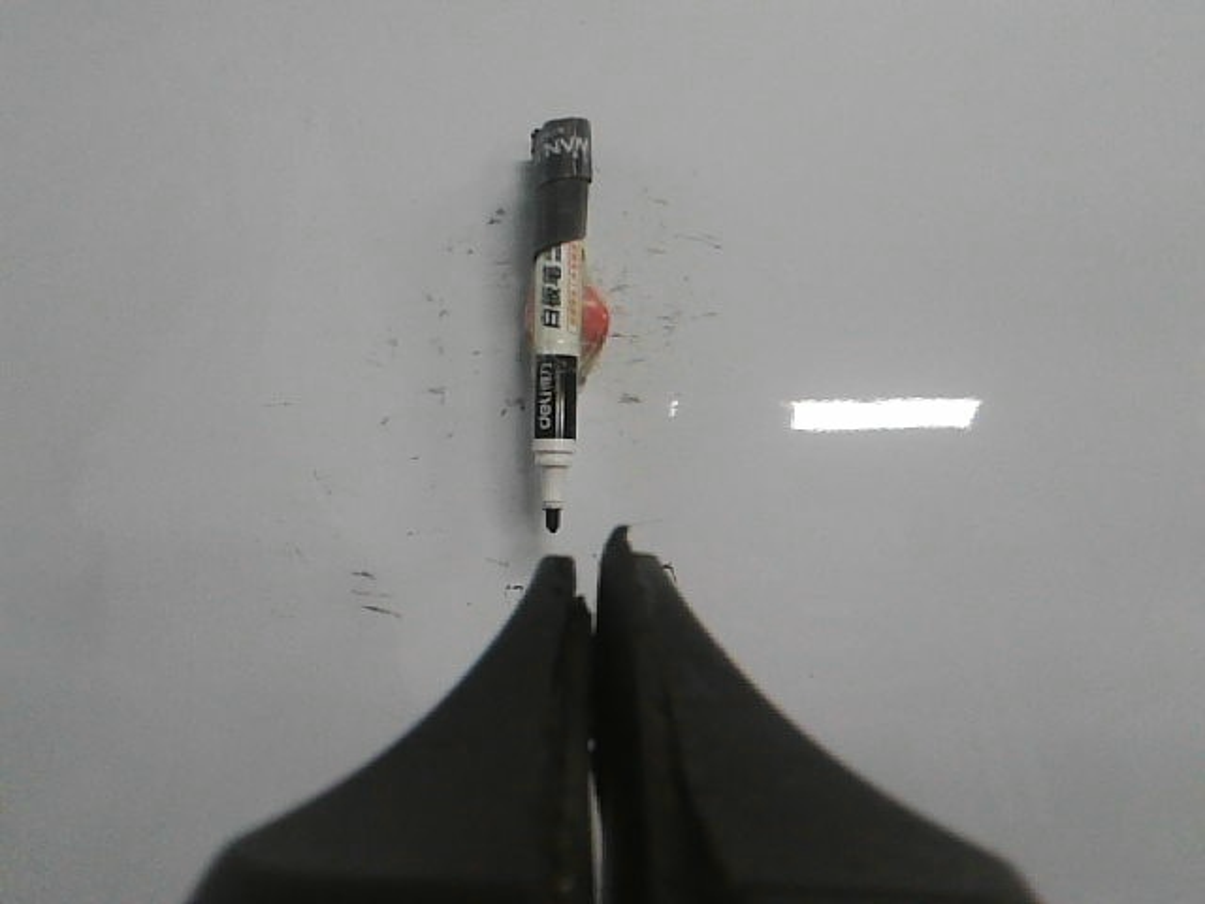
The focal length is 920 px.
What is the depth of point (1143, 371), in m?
0.329
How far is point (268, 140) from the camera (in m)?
0.333
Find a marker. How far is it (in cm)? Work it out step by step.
Pixel: (562, 174)
Edges: (561, 119), (561, 507)
Apparent span = 507 - 119 = 388 px
Physical span ≈ 12.9 cm
Depth = focal length × physical span / apparent span = 920 × 12.9 / 388 = 30.6 cm
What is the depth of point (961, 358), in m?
0.330
